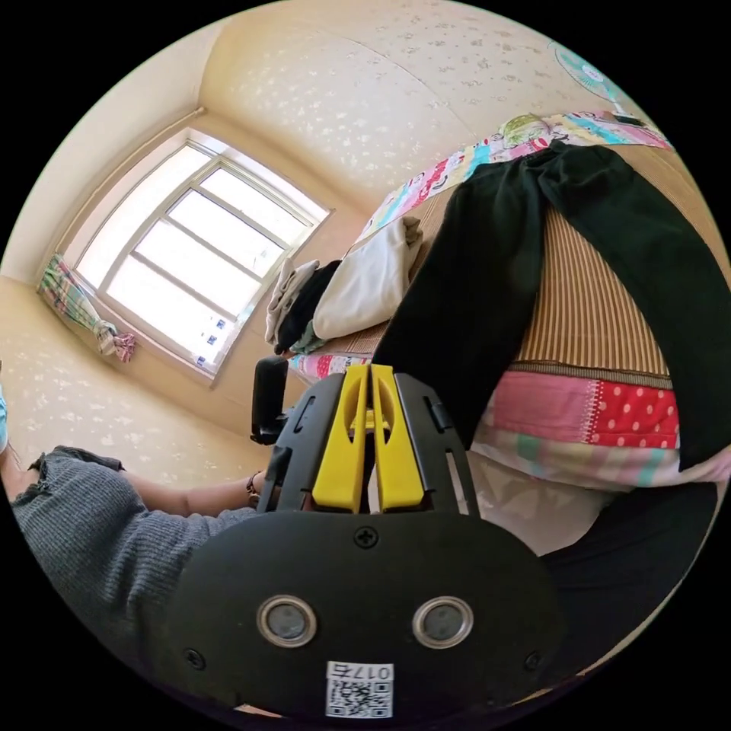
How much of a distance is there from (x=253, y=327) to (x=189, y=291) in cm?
65.7

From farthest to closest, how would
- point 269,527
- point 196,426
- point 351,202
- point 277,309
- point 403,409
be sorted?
point 351,202 → point 196,426 → point 277,309 → point 403,409 → point 269,527

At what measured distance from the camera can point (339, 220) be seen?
1675mm

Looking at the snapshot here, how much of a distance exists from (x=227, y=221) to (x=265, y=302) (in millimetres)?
919

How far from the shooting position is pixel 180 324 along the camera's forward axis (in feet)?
4.293

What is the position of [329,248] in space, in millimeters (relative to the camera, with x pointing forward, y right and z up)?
(1670, -287, 1088)

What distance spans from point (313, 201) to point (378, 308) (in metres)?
1.864

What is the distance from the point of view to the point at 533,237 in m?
0.248

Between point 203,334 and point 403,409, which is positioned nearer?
point 403,409

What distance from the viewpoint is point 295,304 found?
641 mm

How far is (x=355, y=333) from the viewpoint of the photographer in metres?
0.560

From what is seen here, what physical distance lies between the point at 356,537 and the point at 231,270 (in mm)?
2007

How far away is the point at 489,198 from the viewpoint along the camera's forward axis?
38.6 centimetres

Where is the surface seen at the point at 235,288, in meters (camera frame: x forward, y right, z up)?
(1.504, -1.046, 0.703)

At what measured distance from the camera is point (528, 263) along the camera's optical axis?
0.241 metres

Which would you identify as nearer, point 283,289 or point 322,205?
point 283,289

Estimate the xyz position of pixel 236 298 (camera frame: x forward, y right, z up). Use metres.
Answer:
(1.516, -1.033, 0.611)

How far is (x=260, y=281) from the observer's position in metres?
1.575

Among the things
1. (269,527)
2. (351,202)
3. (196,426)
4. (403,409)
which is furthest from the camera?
(351,202)

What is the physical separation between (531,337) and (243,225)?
2.198 meters

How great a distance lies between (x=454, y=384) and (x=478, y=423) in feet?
0.198

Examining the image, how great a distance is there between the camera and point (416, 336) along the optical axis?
0.354 meters
